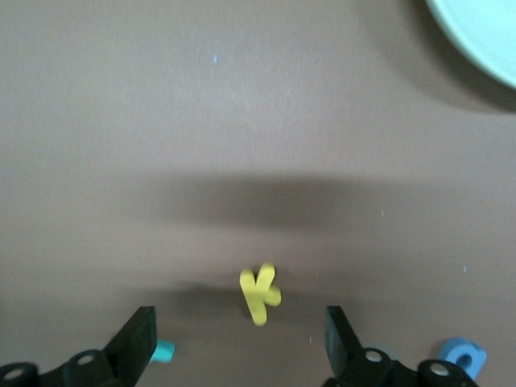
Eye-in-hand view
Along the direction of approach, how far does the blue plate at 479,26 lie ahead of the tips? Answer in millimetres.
14 millimetres more.
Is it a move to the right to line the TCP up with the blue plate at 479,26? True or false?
True.
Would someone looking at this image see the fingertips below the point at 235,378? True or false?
False.
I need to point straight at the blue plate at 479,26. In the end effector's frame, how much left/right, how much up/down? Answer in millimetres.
Move the gripper 126 millimetres right and 152 millimetres up.
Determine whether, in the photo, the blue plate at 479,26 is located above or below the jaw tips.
The blue plate at 479,26 appears above the jaw tips in the photo.
